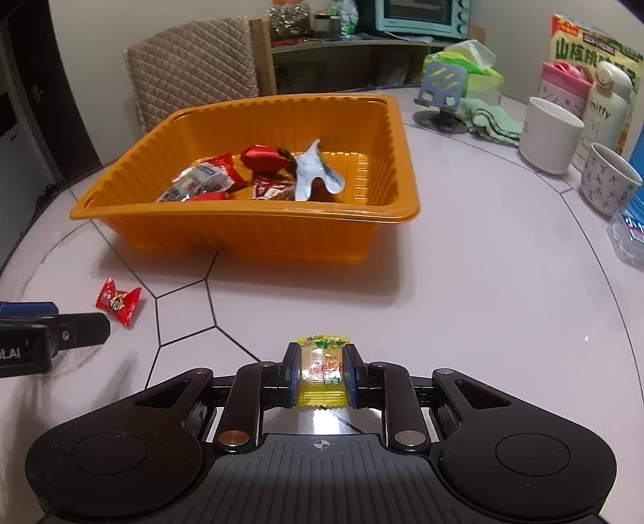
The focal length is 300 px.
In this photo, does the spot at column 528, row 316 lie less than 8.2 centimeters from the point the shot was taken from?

Nope

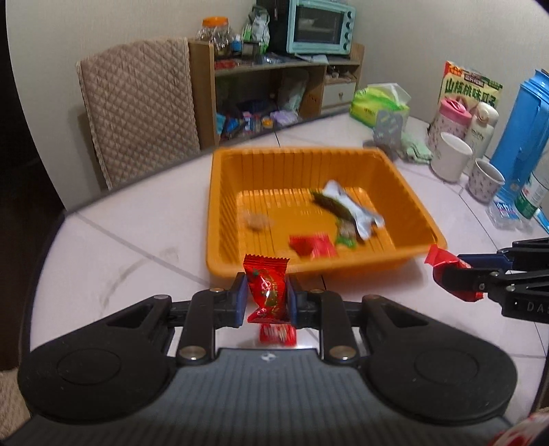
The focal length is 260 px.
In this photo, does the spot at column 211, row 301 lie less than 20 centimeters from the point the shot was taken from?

Yep

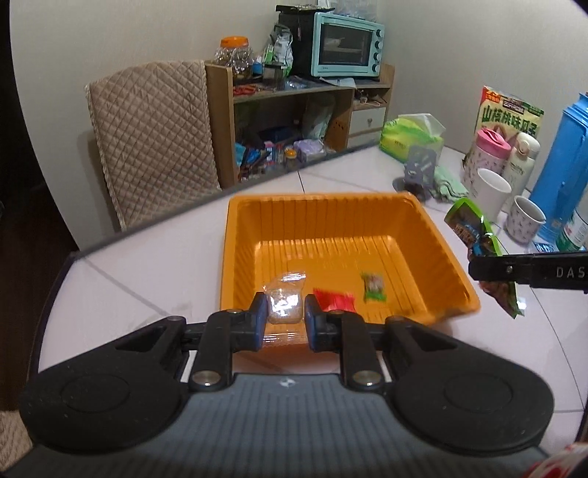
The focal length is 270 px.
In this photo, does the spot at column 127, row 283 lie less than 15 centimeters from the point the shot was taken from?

Nope

